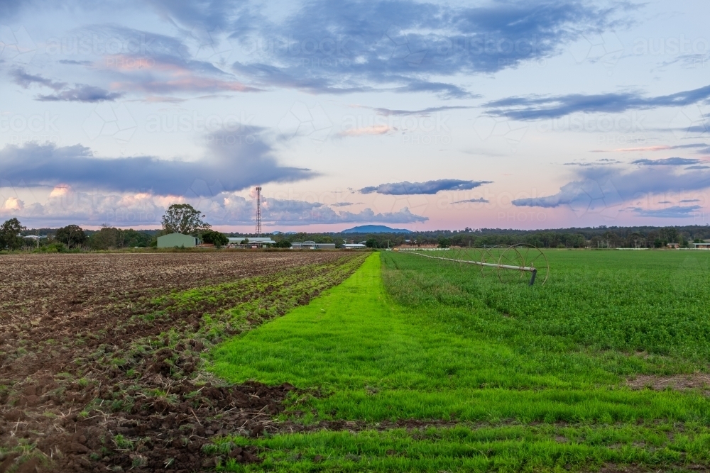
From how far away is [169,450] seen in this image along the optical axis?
19.4 feet

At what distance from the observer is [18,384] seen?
820cm

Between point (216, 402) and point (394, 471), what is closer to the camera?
point (394, 471)

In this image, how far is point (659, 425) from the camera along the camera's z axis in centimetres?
664

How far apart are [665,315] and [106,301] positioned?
64.3 feet

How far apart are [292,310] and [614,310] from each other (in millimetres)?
10770

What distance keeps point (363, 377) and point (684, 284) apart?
23195mm

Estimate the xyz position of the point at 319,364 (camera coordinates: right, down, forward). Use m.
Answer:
(-0.71, 2.59, 10.13)

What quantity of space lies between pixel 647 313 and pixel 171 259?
62963 mm

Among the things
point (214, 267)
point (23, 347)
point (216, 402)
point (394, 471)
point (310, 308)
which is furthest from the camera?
point (214, 267)

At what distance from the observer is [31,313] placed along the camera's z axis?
54.3ft

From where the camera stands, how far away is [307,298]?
2181cm

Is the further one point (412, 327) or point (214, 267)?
point (214, 267)

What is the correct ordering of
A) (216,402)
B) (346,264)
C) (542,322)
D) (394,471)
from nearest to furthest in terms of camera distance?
(394,471), (216,402), (542,322), (346,264)

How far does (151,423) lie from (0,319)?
1180 centimetres

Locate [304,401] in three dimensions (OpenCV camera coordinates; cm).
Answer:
(-79, 260, 788)

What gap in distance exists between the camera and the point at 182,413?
281 inches

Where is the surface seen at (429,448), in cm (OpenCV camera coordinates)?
(88, 250, 590)

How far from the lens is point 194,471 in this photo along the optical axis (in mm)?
5488

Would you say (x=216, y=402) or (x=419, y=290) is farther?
(x=419, y=290)

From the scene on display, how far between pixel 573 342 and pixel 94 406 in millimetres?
10237

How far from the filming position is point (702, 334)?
12602 millimetres

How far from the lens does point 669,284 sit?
1013 inches
